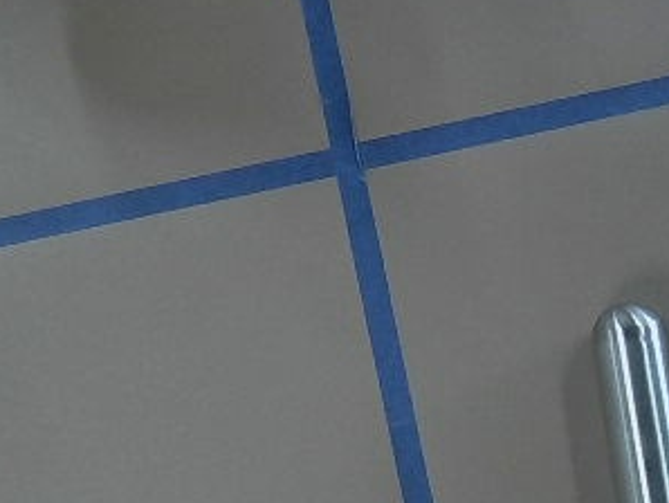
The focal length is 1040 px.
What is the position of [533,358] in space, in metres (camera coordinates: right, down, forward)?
(0.068, 0.036, 0.352)

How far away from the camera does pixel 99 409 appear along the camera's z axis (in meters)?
0.370

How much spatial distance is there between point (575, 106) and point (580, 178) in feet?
0.082

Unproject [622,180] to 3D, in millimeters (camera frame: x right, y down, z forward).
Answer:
(99, -25, 355)

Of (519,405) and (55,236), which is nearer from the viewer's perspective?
(519,405)

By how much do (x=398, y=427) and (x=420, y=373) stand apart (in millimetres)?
20

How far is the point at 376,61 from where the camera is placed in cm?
37.1

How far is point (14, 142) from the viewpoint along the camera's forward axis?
1.262 feet

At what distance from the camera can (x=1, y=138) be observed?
1.264ft

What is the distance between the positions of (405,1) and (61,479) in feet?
0.672

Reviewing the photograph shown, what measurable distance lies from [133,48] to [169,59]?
1.3cm

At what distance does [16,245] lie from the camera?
38.0cm

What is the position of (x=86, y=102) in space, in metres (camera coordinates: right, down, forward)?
(-0.086, -0.052, 0.383)

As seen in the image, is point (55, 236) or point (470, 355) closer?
point (470, 355)

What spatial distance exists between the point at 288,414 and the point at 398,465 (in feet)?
0.138

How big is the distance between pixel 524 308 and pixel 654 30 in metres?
0.106

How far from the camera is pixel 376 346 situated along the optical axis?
1.180 ft

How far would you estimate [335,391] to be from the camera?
0.360 metres

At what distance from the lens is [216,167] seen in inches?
14.73

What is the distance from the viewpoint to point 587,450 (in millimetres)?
346
